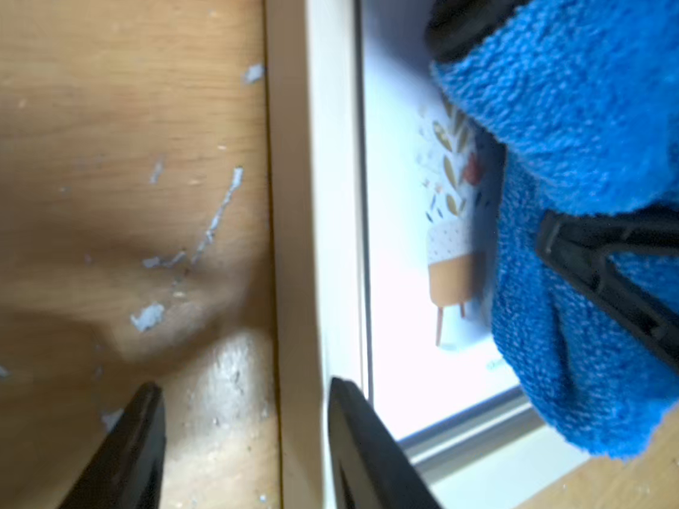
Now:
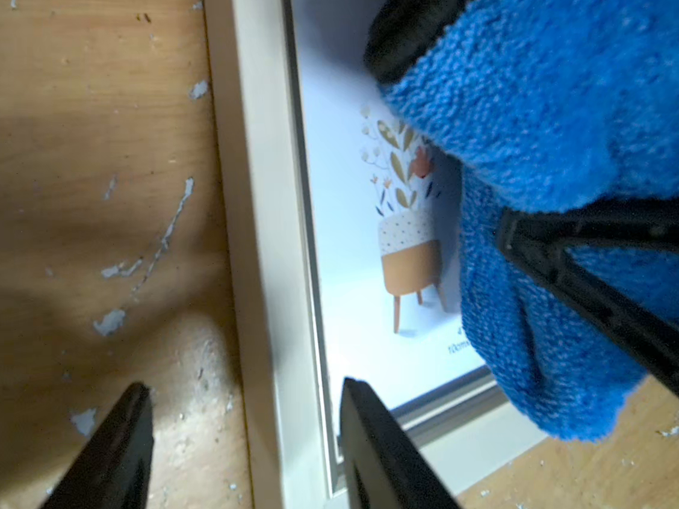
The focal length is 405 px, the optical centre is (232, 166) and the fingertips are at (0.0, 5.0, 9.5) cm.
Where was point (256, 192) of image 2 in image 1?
[314, 187]
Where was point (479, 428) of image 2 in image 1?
[517, 451]
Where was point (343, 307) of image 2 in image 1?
[391, 314]
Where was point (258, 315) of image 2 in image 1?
[306, 316]
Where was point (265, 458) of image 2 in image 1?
[298, 472]
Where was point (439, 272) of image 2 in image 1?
[482, 286]
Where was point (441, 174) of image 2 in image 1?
[489, 181]
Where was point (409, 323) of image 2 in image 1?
[451, 336]
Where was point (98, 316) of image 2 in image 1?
[136, 310]
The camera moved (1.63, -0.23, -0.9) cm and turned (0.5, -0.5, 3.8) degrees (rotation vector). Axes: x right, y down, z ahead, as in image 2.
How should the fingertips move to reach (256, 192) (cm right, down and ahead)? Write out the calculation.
Match in image 1: (314, 187)
Lens distortion: small
With the camera's turn undone = (314, 187) rotated by (-0.5, 0.5, -3.8) degrees = (319, 185)
Shift in x = 319 - 256 = 63 px
Pixels from centre = 319 - 232 = 87 px
Depth = (focal length × move right - pixels from centre × move ahead) / shift = (405 × 1.63 - 87 × (-0.9)) / 63 = (660.15 - (-78.3)) / 63 = 738.45 / 63 = 11.7 cm
Right of the camera = (x - centre x) × depth / focal length = (256 - 232) × 11.7 / 405 = 0.7 cm
Down from the camera = (y - centre y) × depth / focal length = (192 - 166) × 11.7 / 405 = 0.8 cm
From the fingertips = (right, down, depth) - fingertips = (0.7, 0.8, 11.7) - (0.0, 5.0, 9.5) = (0.7, -4.2, 2.2) cm
Is that point where the fingertips would close? no
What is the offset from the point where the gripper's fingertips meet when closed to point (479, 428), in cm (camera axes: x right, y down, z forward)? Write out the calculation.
Match in image 1: (517, 451)
Lens distortion: small
With the camera's turn undone = (517, 451) rotated by (-0.5, 0.5, -3.8) degrees = (543, 438)
Shift in x = 543 - 479 = 64 px
Pixels from centre = 543 - 232 = 311 px
Depth = (focal length × move right - pixels from centre × move ahead) / shift = (405 × 1.63 - 311 × (-0.9)) / 64 = (660.15 - (-279.9)) / 64 = 940.05 / 64 = 14.7 cm
Right of the camera ≈ 9.0 cm
Down from the camera ≈ 8.9 cm
From the fingertips = (right, down, depth) - fingertips = (9.0, 8.9, 14.7) - (0.0, 5.0, 9.5) = (9.0, 3.9, 5.2) cm
Is that point where the fingertips would close? no
